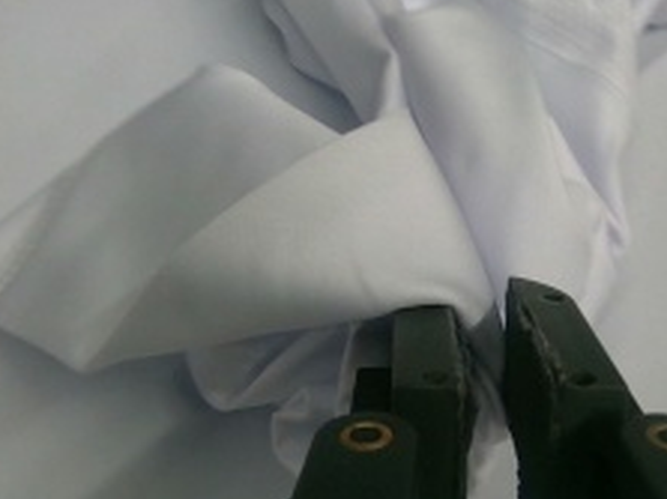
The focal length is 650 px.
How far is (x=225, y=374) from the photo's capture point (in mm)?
114

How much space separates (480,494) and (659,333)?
0.238 feet

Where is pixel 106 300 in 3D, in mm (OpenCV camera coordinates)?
(-37, 9, 113)

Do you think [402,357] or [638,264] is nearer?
[402,357]

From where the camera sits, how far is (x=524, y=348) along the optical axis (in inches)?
3.46

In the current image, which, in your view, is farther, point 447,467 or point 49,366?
point 49,366

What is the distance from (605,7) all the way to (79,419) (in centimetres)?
17.1

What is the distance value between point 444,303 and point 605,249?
0.090 m

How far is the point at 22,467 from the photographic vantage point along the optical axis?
0.433 feet

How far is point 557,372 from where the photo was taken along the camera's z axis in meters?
0.077

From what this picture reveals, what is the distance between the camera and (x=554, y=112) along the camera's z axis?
17.9 centimetres

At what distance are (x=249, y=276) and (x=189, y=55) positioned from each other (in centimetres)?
11.5

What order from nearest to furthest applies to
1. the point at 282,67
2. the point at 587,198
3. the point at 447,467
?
the point at 447,467 → the point at 587,198 → the point at 282,67

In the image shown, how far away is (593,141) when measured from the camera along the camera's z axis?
0.581ft

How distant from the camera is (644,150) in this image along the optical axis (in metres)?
0.202

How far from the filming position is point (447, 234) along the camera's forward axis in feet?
0.345

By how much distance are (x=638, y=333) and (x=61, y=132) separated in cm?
15.8

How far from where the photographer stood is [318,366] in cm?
10.9

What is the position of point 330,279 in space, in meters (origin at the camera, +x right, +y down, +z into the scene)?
(0.000, 0.004, 0.094)

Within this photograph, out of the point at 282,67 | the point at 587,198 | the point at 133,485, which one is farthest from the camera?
the point at 282,67

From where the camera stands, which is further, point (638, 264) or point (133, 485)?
point (638, 264)

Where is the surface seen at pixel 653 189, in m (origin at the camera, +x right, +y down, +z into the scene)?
(0.100, -0.019, 0.194)
